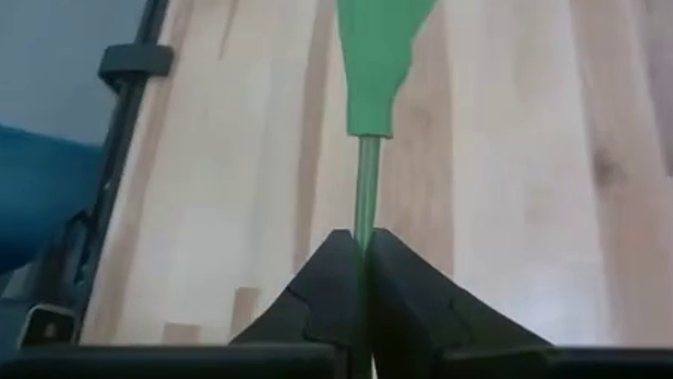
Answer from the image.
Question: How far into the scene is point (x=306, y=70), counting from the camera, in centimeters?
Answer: Roughly 35.9cm

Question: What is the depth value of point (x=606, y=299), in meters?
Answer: Roughly 0.288m

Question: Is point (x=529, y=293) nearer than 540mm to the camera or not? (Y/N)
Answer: Y

